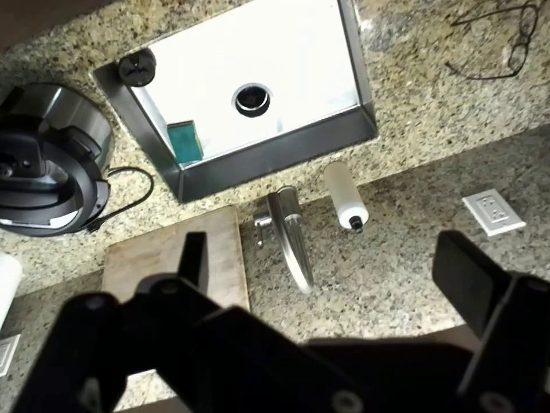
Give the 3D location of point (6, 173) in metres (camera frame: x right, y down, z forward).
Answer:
(-0.420, -0.052, 0.630)

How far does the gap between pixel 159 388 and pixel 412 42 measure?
87.0cm

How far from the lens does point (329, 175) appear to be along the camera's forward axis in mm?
1019

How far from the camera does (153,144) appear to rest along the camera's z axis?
3.353 feet

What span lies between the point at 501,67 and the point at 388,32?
0.27m

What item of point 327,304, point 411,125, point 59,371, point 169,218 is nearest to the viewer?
point 59,371

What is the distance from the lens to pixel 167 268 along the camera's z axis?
1.01 m

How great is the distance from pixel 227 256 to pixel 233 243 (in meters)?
0.04

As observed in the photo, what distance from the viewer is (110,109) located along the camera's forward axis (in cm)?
86.8

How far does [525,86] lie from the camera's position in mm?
958

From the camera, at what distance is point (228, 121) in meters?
1.11

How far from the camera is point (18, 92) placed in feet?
2.39

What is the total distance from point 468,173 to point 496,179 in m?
0.06

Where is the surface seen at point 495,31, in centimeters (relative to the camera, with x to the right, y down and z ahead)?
(43.4, -34.7, 86.5)

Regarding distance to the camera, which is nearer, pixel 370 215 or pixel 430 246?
pixel 430 246

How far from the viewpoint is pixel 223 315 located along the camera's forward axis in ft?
0.31

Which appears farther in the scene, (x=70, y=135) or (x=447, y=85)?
(x=447, y=85)

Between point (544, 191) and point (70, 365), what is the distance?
3.322 feet

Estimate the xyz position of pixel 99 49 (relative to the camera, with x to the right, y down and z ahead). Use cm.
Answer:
(-33.4, -30.1, 78.1)

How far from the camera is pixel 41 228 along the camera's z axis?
2.371 feet

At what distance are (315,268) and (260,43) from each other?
53.2cm

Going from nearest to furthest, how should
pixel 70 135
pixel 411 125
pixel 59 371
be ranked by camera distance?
pixel 59 371
pixel 70 135
pixel 411 125
